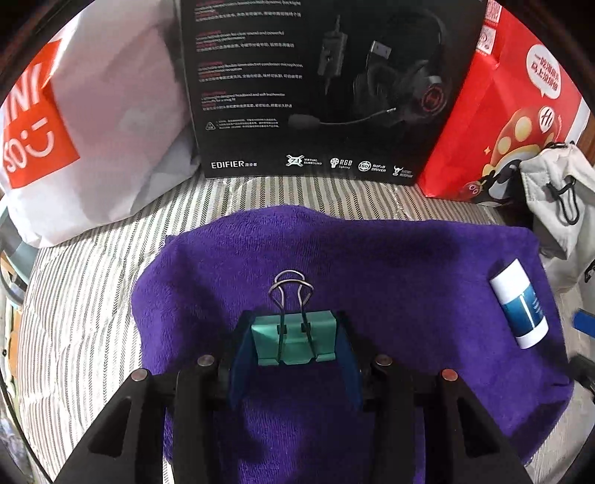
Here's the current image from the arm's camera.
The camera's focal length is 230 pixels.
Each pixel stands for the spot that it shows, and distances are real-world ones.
The straight-line distance between the spot at 111,186 and the spot at 347,231 is 6.5 in.
The straight-line distance between the spot at 334,114 and the spot at 109,266 is 8.3 in.
The straight-line distance between the spot at 342,268 and the spot at 348,240 is 0.7 in.
From the camera, the spot at 109,266 is more distant than the spot at 313,379 by 1.1 in.
